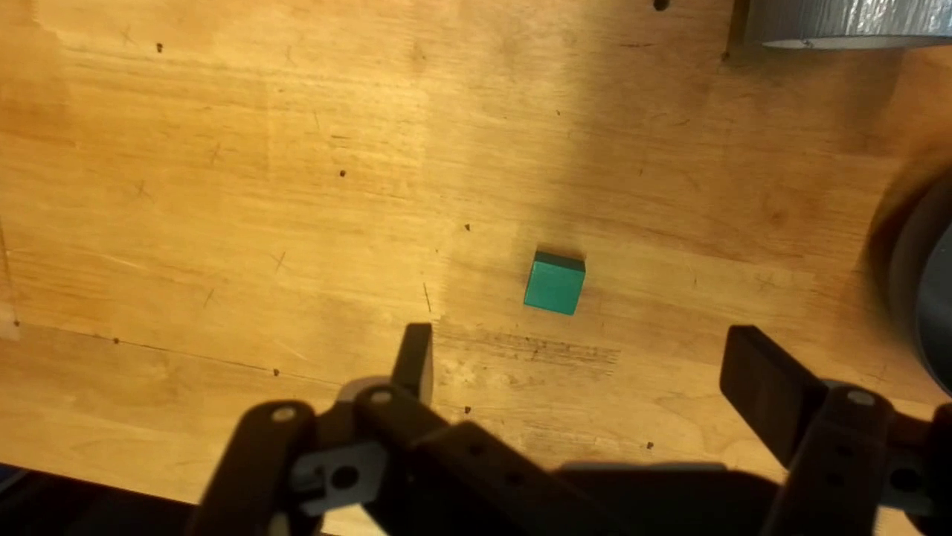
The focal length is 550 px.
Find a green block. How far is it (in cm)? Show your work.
Pixel: (555, 285)
Edge pixels: (549, 310), (562, 255)
Apparent size = √((562 − 549)² + (310 − 255)²) = 57 px
Actual size ≈ 3.7 cm
Depth = focal length × actual size ÷ apparent size = 550 × 3.7 ÷ 57 = 35.7 cm
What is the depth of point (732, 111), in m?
0.331
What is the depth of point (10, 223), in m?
0.417
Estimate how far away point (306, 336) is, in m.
0.416
